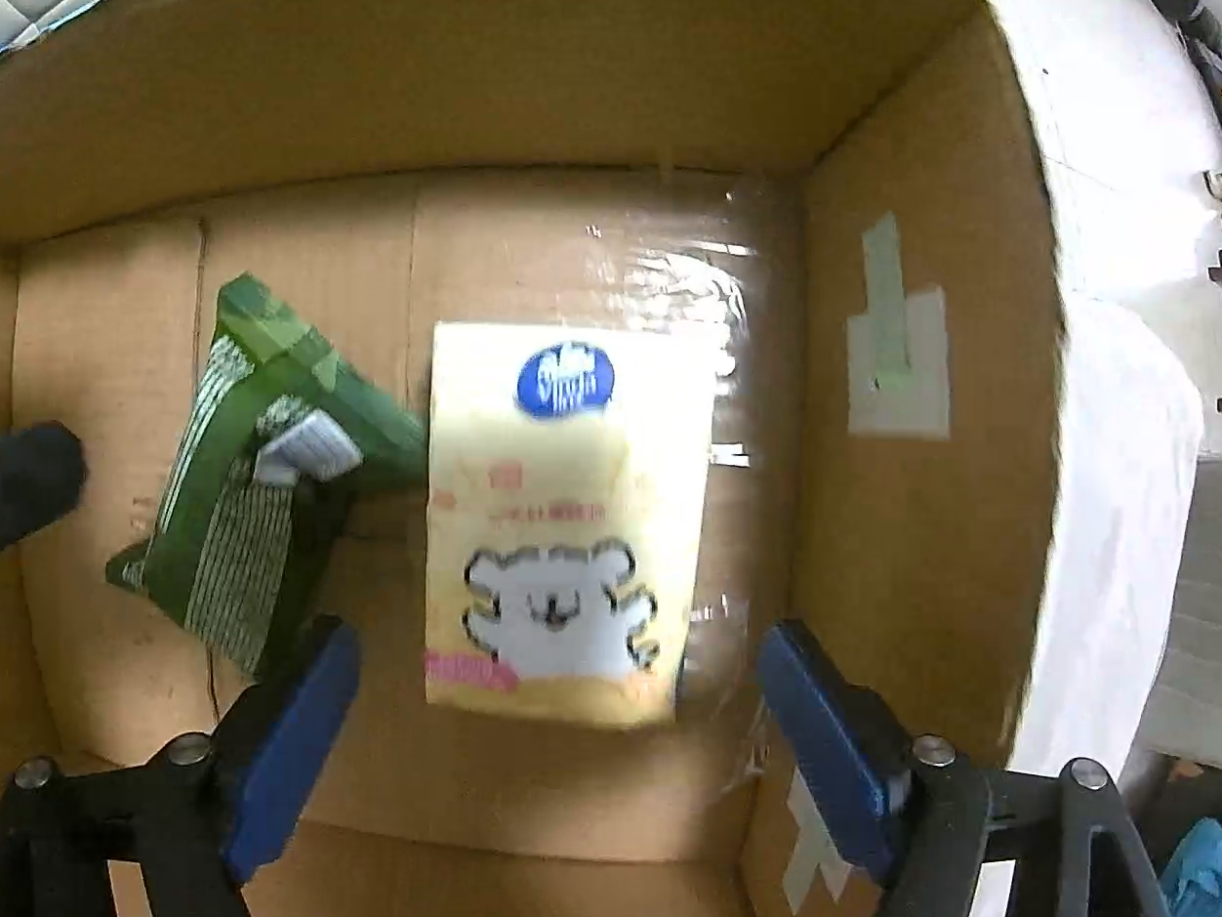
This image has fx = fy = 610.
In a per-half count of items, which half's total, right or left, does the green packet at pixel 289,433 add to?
left
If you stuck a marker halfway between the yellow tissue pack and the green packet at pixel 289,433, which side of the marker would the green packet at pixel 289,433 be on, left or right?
left
